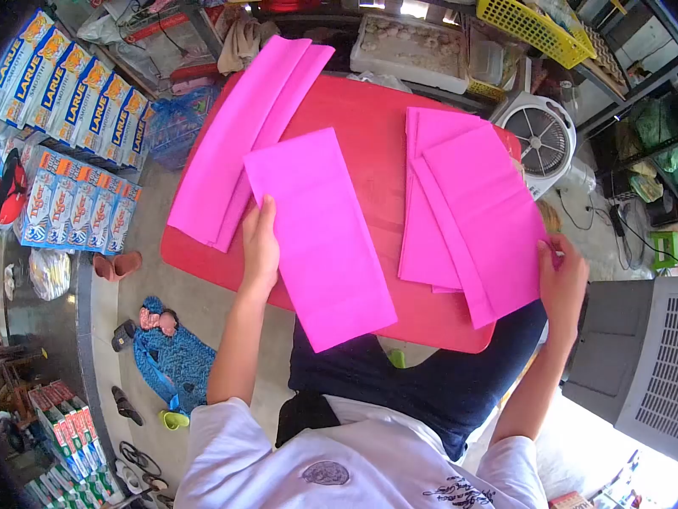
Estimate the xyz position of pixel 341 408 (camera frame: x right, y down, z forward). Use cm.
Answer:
(0.2, 29.5, 44.0)

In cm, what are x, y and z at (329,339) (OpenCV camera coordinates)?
(-1.5, 12.4, 37.0)

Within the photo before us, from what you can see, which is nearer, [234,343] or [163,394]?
[234,343]

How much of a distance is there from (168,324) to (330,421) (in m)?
0.796

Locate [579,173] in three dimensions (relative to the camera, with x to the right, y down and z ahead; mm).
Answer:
(1116, -386, 782)

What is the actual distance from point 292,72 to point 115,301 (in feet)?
3.975

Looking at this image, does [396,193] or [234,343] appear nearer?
[234,343]

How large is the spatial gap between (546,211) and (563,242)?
785mm

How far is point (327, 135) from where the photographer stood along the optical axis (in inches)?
13.89

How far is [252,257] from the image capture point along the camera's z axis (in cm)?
32.9

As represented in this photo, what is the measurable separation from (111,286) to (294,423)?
3.628 ft

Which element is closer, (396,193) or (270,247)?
(270,247)

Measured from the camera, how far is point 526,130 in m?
0.679

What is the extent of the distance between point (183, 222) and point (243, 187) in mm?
127

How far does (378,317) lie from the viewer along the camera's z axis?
0.375 m

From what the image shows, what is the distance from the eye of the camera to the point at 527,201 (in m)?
0.314

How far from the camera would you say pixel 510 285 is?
0.328 meters

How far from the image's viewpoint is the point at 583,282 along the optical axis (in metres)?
0.231

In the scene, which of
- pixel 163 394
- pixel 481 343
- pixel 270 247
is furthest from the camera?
pixel 163 394

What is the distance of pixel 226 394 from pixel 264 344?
58.1cm

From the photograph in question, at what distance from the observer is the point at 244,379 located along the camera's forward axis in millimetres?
354

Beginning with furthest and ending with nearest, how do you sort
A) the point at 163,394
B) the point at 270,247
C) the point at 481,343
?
1. the point at 163,394
2. the point at 481,343
3. the point at 270,247

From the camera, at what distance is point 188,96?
70.5 cm
